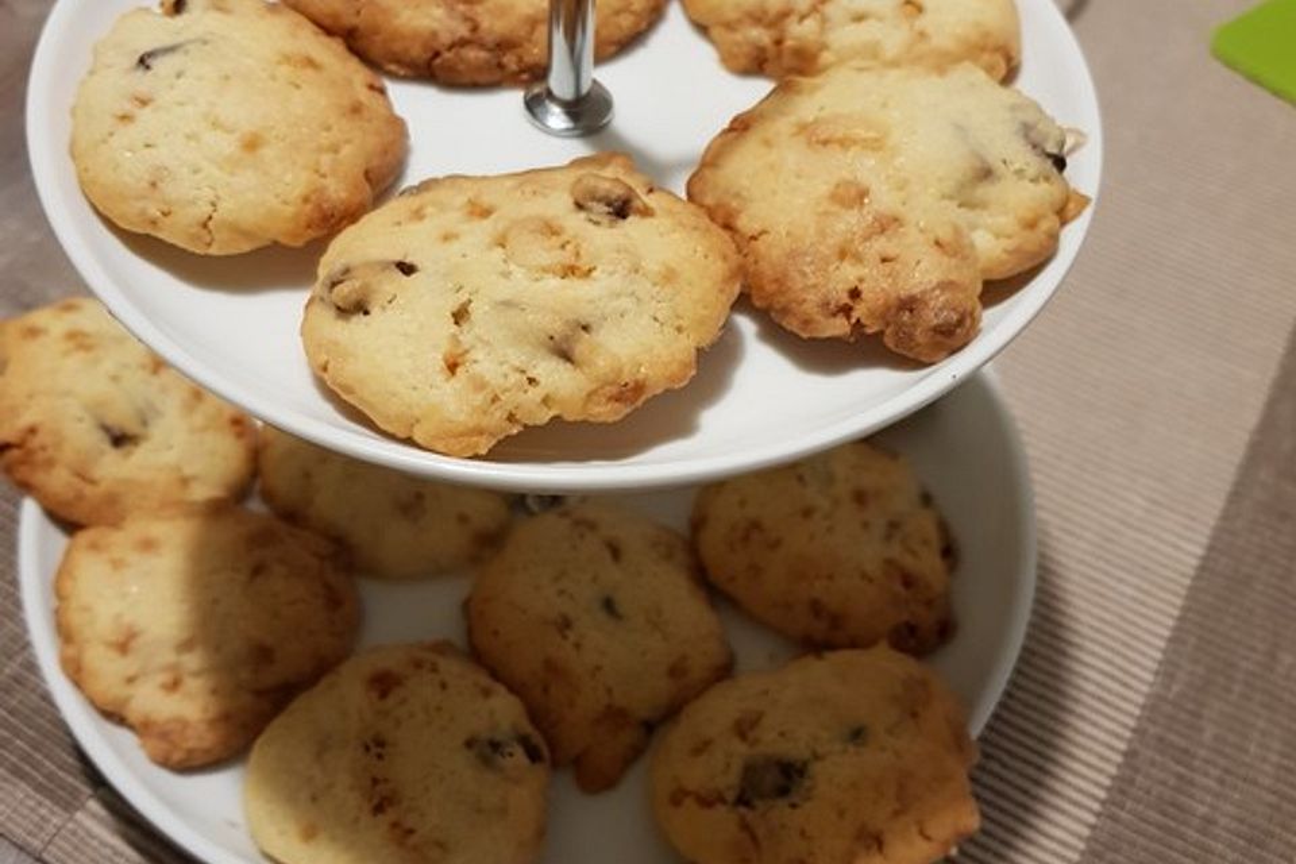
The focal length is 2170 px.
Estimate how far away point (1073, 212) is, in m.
0.37
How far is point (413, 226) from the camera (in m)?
0.36
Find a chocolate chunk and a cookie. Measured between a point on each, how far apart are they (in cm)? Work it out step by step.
Chocolate chunk: pixel (505, 749), depth ≈ 44.2 cm
Cookie: pixel (517, 301), depth ≈ 34.8 cm
Offset across the image ≈ 8.6 cm
Depth offset = 44.2 - 34.8 = 9.4 cm
Total distance = √(offset across the image² + depth offset²) = √(8.6² + 9.4²) = 12.7 cm
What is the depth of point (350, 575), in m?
0.49
